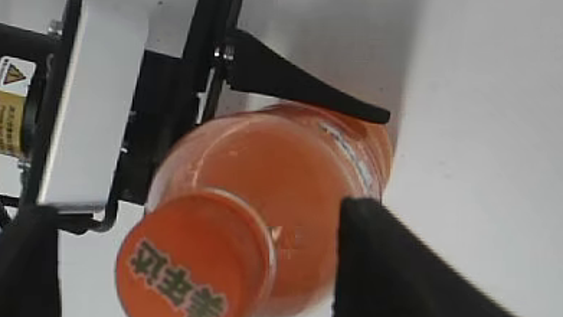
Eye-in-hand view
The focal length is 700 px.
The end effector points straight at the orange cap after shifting 0.000m left and 0.031m down.
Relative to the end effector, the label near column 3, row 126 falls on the left.
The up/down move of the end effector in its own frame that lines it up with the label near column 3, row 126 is 0.078m down.
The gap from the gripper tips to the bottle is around 0.056m.
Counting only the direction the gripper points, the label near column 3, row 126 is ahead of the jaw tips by 0.216m.
